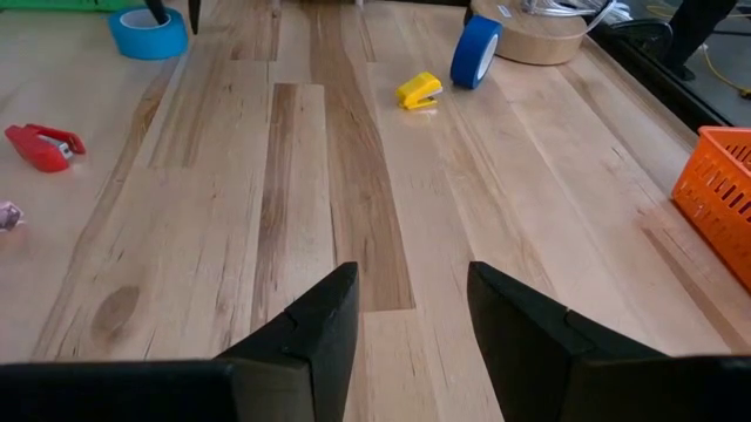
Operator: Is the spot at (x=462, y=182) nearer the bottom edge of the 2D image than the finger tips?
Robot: no
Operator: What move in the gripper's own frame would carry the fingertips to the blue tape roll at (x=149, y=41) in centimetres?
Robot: 21.7 centimetres to the left, 7.9 centimetres up, 26.6 centimetres forward
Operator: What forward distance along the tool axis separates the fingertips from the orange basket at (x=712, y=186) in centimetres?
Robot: 16.0 centimetres
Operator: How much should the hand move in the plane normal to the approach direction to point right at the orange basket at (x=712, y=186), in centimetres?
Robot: 22.1 centimetres to the right, 2.1 centimetres down
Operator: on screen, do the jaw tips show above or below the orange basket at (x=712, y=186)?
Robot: below
